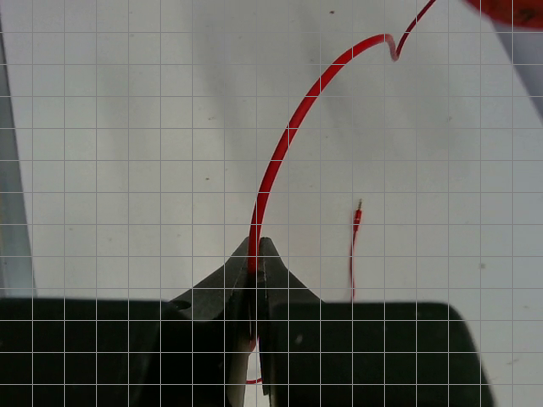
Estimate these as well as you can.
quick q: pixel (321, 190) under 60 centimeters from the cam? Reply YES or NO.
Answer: YES
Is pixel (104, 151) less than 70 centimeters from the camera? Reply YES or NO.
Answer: YES
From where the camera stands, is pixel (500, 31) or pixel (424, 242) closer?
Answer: pixel (424, 242)
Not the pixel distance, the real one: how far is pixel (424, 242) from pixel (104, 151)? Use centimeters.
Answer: 38.1 centimeters
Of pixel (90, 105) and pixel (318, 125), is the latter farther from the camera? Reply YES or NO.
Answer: YES
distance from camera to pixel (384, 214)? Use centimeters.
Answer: 40.2 centimeters
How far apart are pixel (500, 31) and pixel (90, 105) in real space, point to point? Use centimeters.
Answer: 63.5 centimeters
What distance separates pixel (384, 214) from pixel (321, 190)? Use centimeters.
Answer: 8.3 centimeters
